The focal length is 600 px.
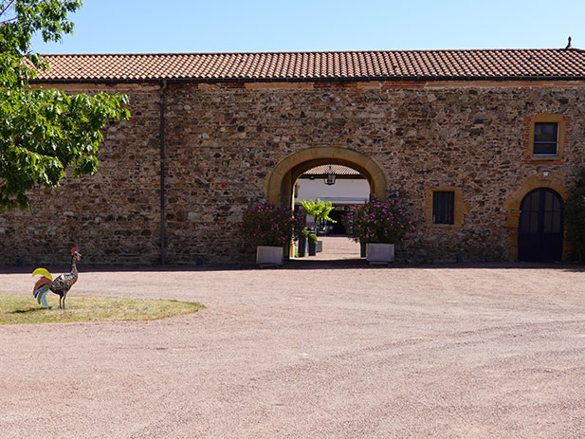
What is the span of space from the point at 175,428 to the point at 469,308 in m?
6.03

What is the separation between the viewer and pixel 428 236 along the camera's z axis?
1644 centimetres

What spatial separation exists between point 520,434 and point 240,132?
1307 cm

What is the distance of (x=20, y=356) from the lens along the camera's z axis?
573 cm

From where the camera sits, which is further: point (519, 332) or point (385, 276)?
point (385, 276)

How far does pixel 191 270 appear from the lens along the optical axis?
14669 millimetres

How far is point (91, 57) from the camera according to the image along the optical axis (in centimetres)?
1836

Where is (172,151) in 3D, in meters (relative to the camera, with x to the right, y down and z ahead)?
(-3.27, -1.85, 16.03)

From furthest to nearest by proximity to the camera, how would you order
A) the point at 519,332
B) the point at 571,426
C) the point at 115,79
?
the point at 115,79, the point at 519,332, the point at 571,426

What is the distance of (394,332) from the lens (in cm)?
715

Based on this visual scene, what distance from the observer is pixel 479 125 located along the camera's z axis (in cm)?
1626

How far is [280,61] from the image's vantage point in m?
17.9

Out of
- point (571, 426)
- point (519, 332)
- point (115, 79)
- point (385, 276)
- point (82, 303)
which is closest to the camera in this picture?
point (571, 426)

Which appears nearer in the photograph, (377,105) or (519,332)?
(519,332)

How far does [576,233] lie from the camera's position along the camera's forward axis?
633 inches

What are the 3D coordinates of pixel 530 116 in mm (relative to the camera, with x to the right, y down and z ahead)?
(6211, -2717, 16237)

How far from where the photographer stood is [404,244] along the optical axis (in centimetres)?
1640

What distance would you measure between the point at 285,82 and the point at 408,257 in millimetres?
5709

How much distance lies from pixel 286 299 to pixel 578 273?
24.6 feet

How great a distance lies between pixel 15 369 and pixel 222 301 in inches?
178

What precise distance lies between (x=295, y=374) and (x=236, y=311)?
335cm

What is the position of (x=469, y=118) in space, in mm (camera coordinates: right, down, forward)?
(4656, -2661, 16243)
